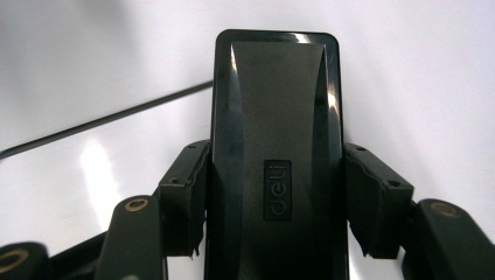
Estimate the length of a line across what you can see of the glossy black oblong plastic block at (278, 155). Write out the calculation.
Physical size ~ 4.1 cm
Endpoints: (211, 155), (342, 155)
Size in the image = 342 - 211 = 131 px
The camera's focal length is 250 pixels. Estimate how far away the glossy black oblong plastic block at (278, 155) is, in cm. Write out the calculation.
Distance = focal length * physical size / size in the image = 250 * 4.1 / 131 = 7.8 cm
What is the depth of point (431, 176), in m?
0.14
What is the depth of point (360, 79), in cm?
14.1
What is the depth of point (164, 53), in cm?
12.8
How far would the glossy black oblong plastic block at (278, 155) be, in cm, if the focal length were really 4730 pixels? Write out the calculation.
Distance = focal length * physical size / size in the image = 4730 * 4.1 / 131 = 148.0 cm
